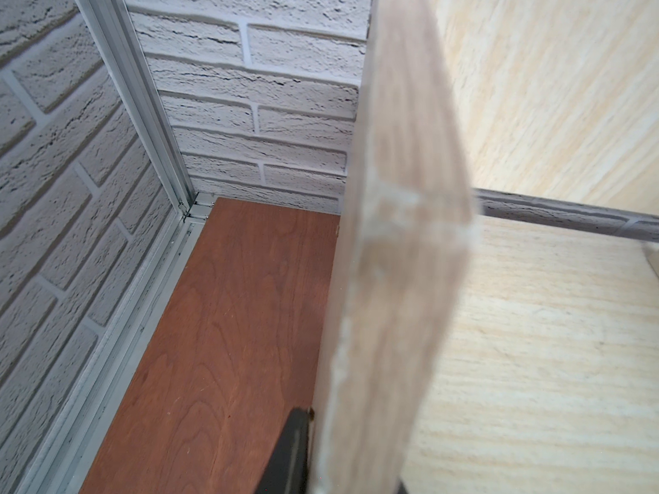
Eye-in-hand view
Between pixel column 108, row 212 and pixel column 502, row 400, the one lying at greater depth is pixel column 108, row 212.
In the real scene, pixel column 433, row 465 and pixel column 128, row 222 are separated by 476 mm, point to point.
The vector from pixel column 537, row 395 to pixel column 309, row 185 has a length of 424 mm.
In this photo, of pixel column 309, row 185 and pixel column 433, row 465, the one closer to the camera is pixel column 433, row 465.
